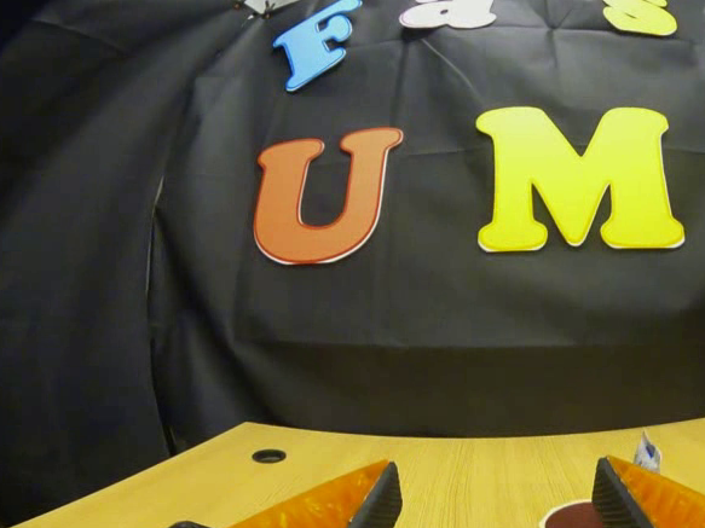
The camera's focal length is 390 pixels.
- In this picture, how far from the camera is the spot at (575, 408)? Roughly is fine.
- 46 centimetres.
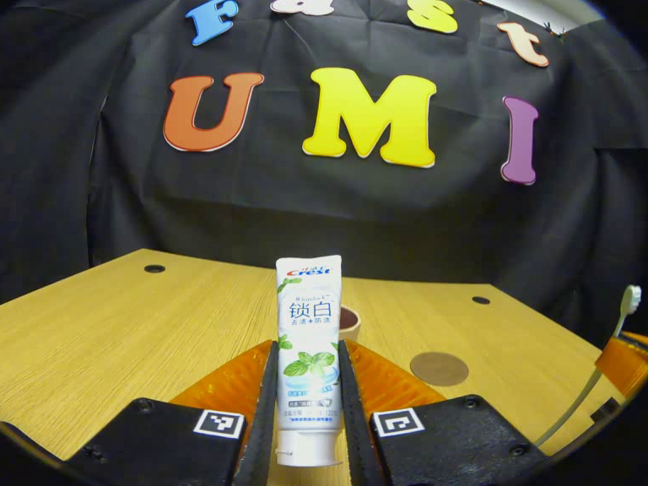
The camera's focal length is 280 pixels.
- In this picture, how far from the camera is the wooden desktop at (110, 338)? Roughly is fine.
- 25 centimetres.
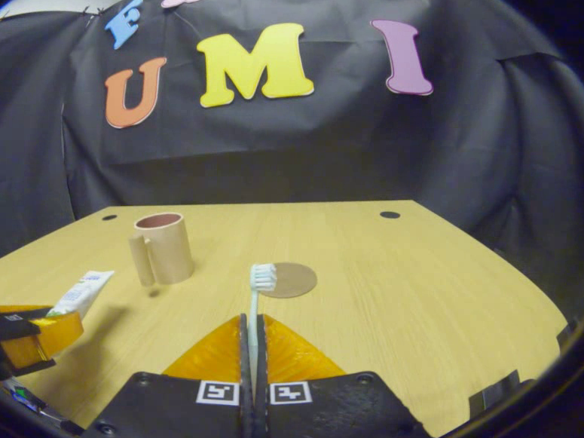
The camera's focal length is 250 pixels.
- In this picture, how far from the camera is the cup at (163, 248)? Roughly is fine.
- 29 centimetres.
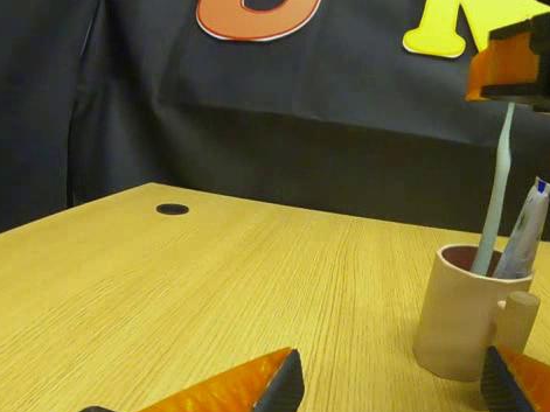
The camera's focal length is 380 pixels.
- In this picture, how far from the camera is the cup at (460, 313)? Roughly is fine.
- 20 centimetres.
